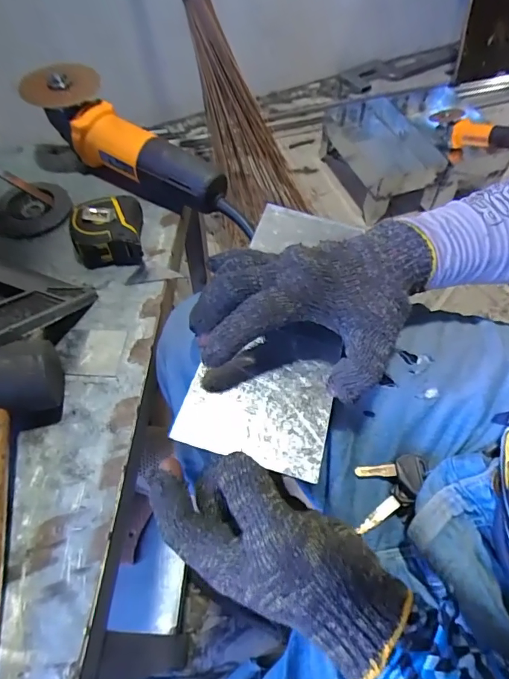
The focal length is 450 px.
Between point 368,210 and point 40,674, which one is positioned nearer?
point 40,674

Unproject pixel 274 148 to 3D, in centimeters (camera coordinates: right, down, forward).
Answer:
(5.4, -51.3, 119.5)

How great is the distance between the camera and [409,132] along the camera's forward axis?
57.14 inches

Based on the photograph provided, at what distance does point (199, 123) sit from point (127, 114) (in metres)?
0.303

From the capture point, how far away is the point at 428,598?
33.5 cm

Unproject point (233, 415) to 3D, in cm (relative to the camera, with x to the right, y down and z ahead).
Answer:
(-1.5, 5.3, 30.9)

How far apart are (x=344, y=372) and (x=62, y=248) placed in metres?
0.374

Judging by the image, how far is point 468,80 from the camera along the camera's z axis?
1728 mm

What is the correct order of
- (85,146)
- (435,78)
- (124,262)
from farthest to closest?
(435,78)
(85,146)
(124,262)

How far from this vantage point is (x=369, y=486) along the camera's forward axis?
1.172 ft

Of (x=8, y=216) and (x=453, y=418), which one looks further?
(x=8, y=216)

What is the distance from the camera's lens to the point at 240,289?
12.26 inches

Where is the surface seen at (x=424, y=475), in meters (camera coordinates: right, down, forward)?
(0.134, 0.107, 0.351)

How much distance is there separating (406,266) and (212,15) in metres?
1.093

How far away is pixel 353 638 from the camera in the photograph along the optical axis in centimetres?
23.9

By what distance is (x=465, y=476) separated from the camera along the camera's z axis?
0.330 metres

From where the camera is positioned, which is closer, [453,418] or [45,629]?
[45,629]

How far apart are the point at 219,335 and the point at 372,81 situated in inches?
72.77

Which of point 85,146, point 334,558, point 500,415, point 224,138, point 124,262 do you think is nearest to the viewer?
point 334,558

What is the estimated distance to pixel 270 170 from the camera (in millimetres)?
1270

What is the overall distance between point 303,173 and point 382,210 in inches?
12.61

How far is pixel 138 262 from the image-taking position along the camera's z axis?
499mm

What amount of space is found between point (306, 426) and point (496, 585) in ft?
0.555
